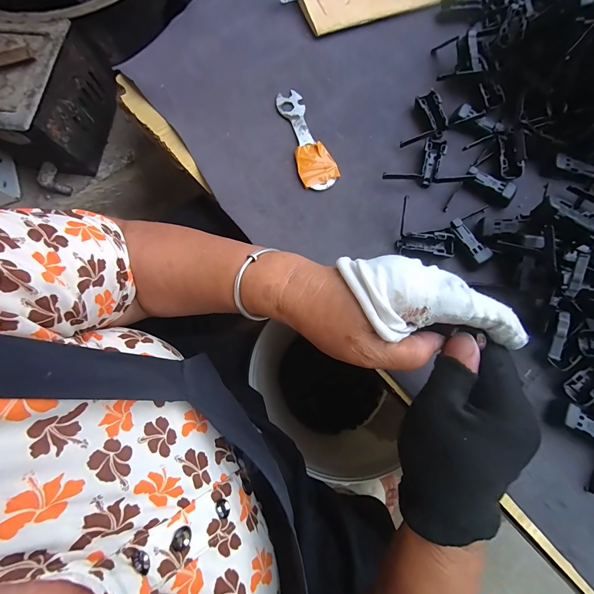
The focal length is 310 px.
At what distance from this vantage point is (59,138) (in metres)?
0.371

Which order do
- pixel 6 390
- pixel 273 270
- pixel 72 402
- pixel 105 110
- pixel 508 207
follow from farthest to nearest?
pixel 105 110 > pixel 508 207 > pixel 273 270 > pixel 72 402 > pixel 6 390

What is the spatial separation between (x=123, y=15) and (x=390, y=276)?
1.506 feet

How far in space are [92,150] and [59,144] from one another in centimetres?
5.1

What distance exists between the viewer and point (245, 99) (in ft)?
1.107

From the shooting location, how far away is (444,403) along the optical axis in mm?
180

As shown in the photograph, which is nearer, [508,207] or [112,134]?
[508,207]

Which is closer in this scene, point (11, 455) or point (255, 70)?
point (11, 455)

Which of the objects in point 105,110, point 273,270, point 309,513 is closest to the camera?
point 273,270

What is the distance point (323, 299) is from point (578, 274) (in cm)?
20.2

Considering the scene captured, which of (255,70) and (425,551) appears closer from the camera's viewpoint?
(425,551)

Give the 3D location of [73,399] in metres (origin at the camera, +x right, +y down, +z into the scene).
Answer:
(-0.119, 0.054, 0.164)

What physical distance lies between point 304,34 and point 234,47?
0.083 metres

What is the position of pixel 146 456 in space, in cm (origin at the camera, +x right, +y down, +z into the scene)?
(-9.6, 10.1, 19.7)

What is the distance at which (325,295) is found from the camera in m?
0.194

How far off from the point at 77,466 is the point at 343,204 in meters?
0.280

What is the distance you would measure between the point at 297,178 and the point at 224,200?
0.252 feet

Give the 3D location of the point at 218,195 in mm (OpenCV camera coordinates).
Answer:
(-78, -101, 308)

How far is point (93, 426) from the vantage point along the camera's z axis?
180mm

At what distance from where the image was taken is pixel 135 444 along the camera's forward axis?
0.195 meters

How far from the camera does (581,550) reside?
22.8 centimetres

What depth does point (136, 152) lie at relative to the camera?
0.439m

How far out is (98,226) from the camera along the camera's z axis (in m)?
0.237
